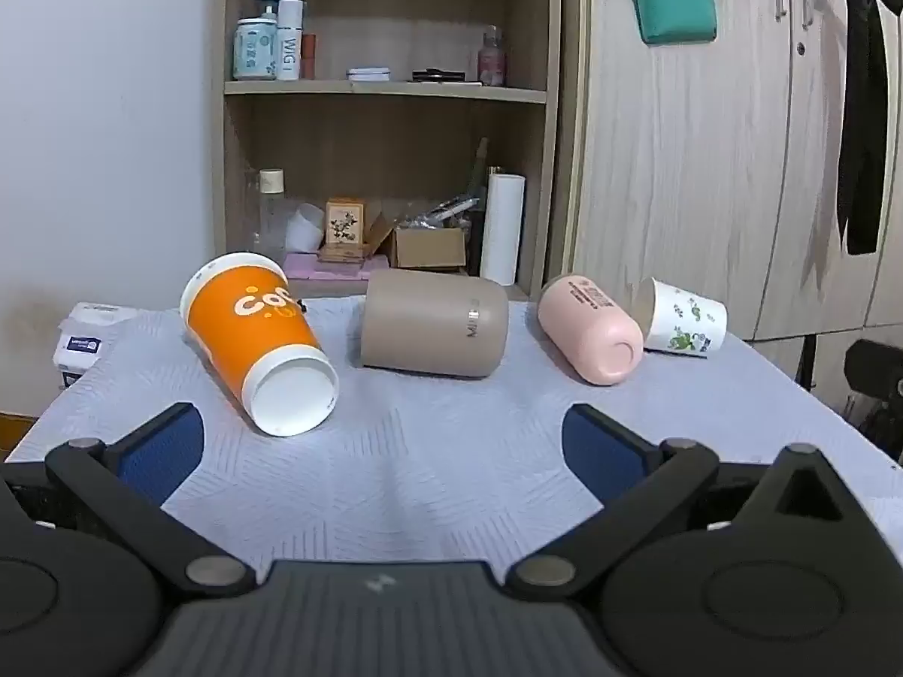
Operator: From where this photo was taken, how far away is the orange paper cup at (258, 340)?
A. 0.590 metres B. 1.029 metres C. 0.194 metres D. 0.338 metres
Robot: D. 0.338 metres
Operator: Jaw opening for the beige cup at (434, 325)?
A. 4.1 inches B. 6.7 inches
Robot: A. 4.1 inches
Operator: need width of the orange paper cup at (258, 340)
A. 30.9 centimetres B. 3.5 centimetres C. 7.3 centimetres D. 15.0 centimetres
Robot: C. 7.3 centimetres
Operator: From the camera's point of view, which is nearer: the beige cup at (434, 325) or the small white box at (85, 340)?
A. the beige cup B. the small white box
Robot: A. the beige cup
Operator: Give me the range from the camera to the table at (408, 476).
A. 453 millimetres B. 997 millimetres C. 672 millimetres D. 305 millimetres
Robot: D. 305 millimetres
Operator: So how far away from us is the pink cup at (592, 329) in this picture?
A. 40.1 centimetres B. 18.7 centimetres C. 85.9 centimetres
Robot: A. 40.1 centimetres
